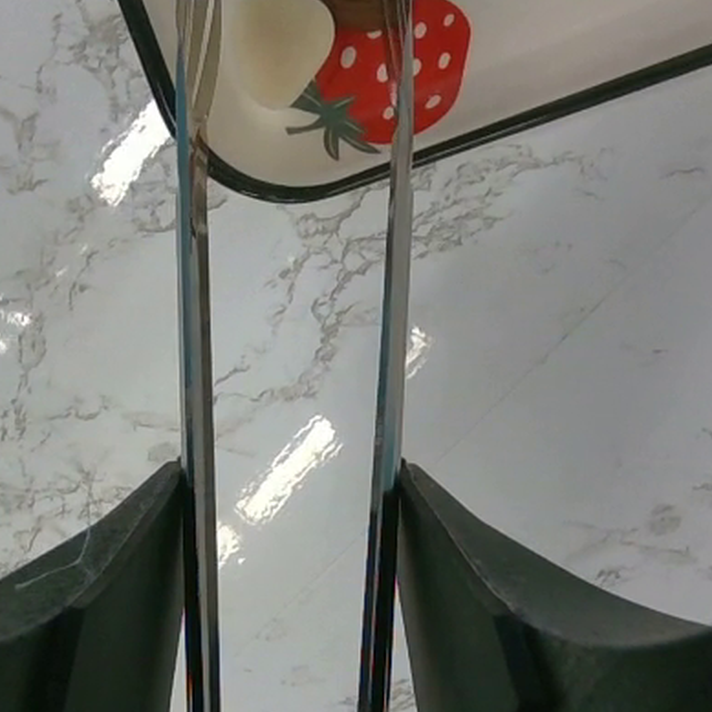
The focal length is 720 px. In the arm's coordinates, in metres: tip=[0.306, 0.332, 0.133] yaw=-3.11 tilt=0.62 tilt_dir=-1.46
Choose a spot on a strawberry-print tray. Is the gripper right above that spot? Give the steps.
Strawberry-print tray: pixel (535, 30)
Going straight down, the gripper lands at: (310, 357)
Gap right in the image ≈ 0.071 m
Gap up in the image ≈ 0.109 m
Image right, in the arm's axes = (cos(yaw), sin(yaw)) = (cos(-3.11), sin(-3.11)) = (-1.000, -0.032)
Image up, in the arm's axes = (-sin(yaw), cos(yaw)) = (0.032, -1.000)
Move = gap right × image right + gap up × image up = 0.071 × (-1.000, -0.032) + 0.109 × (0.032, -1.000) = (-0.068, -0.111) m
Target = tip + move = (0.306, 0.332) + (-0.068, -0.111) = (0.238, 0.221) m
Distance to move = √((-0.068)² + (-0.111)²) = 0.130 m
Lined up (within 0.02 m)? 0.130 ≥ 0.02, so no
